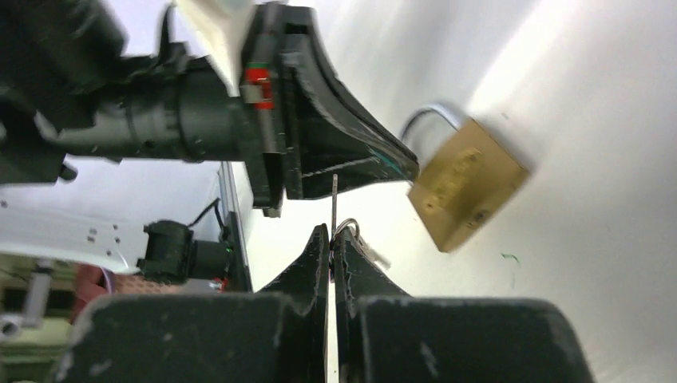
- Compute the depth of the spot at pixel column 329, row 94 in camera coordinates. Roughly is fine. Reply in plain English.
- About 17 cm.
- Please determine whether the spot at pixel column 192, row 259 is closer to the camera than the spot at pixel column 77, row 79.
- no
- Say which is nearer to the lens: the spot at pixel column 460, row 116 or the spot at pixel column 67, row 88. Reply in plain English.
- It's the spot at pixel column 67, row 88.
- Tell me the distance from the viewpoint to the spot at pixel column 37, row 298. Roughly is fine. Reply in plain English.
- Depth: 75 cm.
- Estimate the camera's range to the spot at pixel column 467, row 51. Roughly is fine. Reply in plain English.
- Looks like 23 cm.
